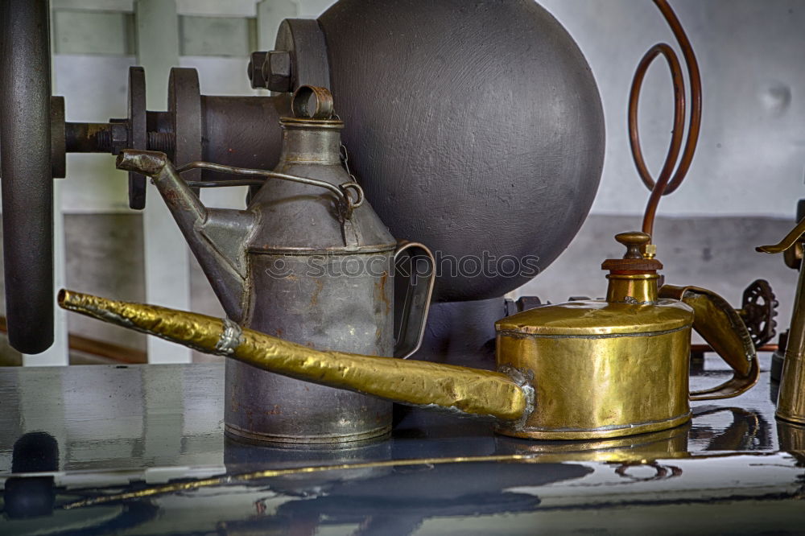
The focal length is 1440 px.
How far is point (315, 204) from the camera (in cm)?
89.3
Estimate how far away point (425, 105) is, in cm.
96.0
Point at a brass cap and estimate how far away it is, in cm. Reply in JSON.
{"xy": [633, 254], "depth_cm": 95.7}
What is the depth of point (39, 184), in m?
0.857
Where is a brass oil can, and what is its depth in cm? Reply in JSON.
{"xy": [604, 356], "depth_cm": 89.1}
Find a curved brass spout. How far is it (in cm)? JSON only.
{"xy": [323, 364], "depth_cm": 82.3}
